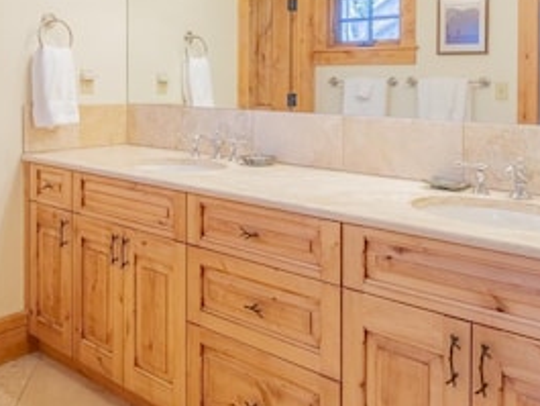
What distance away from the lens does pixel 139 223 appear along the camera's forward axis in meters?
1.91

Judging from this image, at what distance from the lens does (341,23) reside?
6.73ft

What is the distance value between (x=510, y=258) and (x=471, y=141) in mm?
692

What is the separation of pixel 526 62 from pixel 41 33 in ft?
6.36

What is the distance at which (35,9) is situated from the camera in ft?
7.57

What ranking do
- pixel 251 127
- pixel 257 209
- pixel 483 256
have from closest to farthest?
pixel 483 256
pixel 257 209
pixel 251 127

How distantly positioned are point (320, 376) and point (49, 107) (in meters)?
1.60

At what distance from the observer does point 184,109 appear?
2596 mm

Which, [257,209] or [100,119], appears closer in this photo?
[257,209]

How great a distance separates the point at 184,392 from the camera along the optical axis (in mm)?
1860

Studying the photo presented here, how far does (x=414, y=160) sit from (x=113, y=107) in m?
1.55

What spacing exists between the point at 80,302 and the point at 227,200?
902 millimetres

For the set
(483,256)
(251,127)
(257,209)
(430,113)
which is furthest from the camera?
(251,127)

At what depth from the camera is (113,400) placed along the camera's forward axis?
219 cm

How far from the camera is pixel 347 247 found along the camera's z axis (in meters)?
1.43

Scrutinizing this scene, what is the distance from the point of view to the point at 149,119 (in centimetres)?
273

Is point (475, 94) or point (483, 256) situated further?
point (475, 94)

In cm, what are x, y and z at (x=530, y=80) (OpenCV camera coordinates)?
(79, -38, 172)

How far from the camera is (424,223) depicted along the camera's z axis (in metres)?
1.31

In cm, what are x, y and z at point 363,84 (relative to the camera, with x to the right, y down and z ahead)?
(34, -44, 202)

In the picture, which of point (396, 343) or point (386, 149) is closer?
point (396, 343)

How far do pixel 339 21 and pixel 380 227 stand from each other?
1.01m

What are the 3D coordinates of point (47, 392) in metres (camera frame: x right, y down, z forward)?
(-0.87, 0.72, 2.23)
